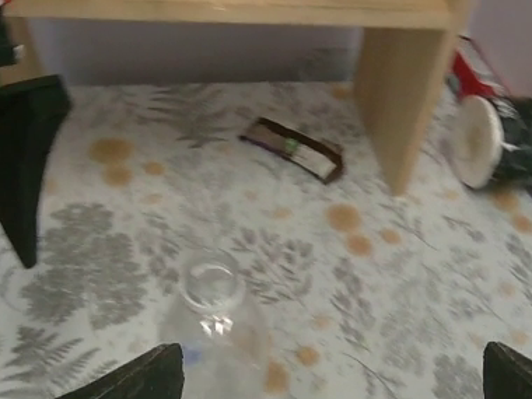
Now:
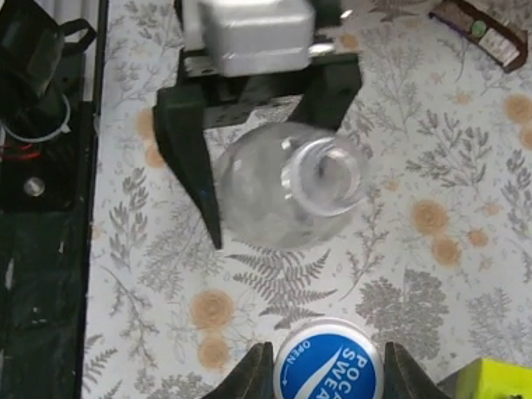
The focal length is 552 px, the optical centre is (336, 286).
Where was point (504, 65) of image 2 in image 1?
[322, 177]
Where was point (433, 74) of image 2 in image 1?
[247, 193]
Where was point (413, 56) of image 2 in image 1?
[225, 177]
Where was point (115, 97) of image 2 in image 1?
out of view
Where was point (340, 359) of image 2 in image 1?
moved
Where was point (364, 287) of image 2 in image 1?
out of view
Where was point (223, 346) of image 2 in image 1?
out of view
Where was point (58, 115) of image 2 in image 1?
out of view
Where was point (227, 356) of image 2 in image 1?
out of view
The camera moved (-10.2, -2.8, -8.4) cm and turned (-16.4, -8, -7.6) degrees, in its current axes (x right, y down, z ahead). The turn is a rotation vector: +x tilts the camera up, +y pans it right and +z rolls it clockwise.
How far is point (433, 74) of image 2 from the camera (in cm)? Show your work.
Match in image 1: (247, 193)
Lens distortion: small
Without the rotation = (247, 193) rotated by (16.4, 8, 7.6) degrees = (346, 13)
Shift in x = 346 - 433 = -87 px
Pixels from centre = 346 - 336 = 10 px
Depth = (focal length · move right - pixels from centre · move ahead) / shift = (552 · (-10.2) - 10 · (-8.4)) / (-87) = (-5630.4 - (-84)) / (-87) = -5546.4 / (-87) = 63.8 cm
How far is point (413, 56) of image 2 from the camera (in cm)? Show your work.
Match in image 1: (225, 177)
Lens distortion: small
Without the rotation = (225, 177) rotated by (16.4, 8, 7.6) degrees = (324, -9)
Shift in x = 324 - 413 = -89 px
Pixels from centre = 324 - 336 = -12 px
Depth = (focal length · move right - pixels from centre · move ahead) / shift = (552 · (-10.2) - (-12) · (-8.4)) / (-89) = (-5630.4 - 100.8) / (-89) = -5731.2 / (-89) = 64.4 cm
